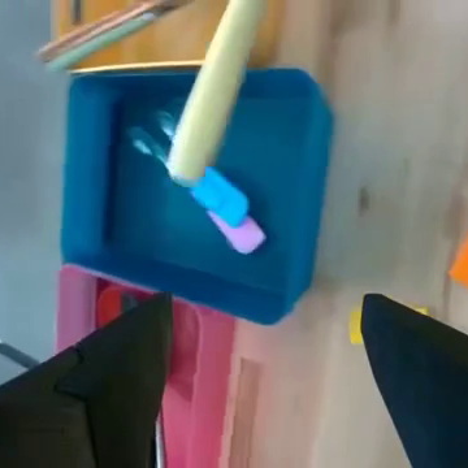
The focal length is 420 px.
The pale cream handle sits 106 millimetres from the gripper's fingertips.
